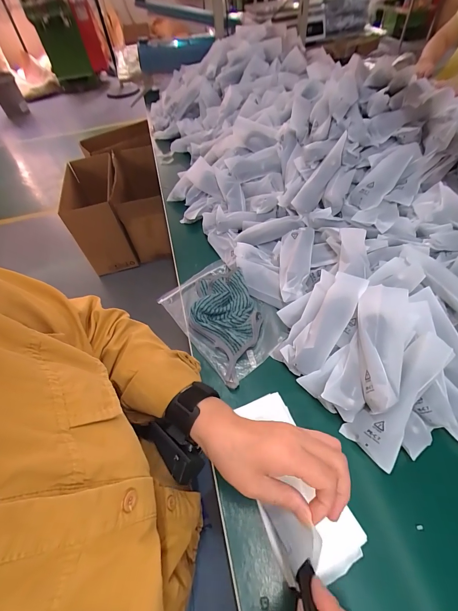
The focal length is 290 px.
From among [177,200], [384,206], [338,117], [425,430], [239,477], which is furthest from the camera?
[177,200]

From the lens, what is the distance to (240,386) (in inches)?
15.98

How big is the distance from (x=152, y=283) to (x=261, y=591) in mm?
1565

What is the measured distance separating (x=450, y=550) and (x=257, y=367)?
0.909 ft

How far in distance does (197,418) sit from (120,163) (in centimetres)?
190.5

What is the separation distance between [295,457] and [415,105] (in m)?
0.598

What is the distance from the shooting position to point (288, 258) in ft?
1.572

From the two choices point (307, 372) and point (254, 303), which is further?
point (254, 303)

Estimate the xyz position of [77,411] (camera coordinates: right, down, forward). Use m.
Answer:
(-0.109, 0.076, 0.207)

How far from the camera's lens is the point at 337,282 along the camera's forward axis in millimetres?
393

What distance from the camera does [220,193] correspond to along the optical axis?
646 mm

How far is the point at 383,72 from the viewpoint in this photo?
0.523 m

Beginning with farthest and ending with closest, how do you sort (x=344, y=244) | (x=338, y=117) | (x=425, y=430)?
(x=338, y=117)
(x=344, y=244)
(x=425, y=430)

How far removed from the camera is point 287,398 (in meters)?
0.391

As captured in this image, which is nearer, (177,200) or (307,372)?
(307,372)

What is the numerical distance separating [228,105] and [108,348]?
2.689ft

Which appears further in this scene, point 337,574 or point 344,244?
point 344,244

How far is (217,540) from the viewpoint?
0.430 meters

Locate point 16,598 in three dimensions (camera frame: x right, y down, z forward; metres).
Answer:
(-0.103, 0.142, 0.139)

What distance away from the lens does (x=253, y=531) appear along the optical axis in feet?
0.981

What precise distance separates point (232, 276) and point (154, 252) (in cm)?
122.3

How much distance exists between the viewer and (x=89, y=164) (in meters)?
1.729

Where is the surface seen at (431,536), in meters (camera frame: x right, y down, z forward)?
(0.214, 0.244, 0.302)
